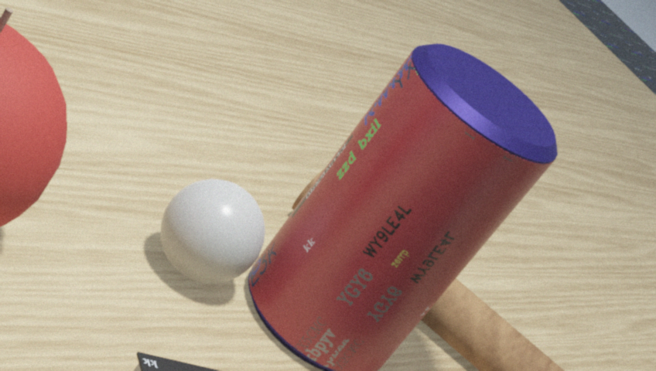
Input: The can @ 400,210 is less than 80cm from camera, true?
1. Yes 2. No
Output: 1
Input: What is the depth value of the ball @ 212,231?
1. 22cm 2. 99cm 3. 11cm 4. 47cm
Output: 4
Input: Pixel 497,87 — depth?
1. 17cm 2. 48cm 3. 29cm 4. 80cm
Output: 2
Input: Which of these two is further from the camera: pixel 299,105, pixel 351,362?
1. pixel 351,362 2. pixel 299,105
Output: 2
Input: Camera distance of pixel 479,182?
1. 7cm 2. 13cm 3. 24cm 4. 45cm
Output: 4
Input: What depth does the camera see pixel 432,71 at?
1. 45cm 2. 142cm 3. 80cm
Output: 1
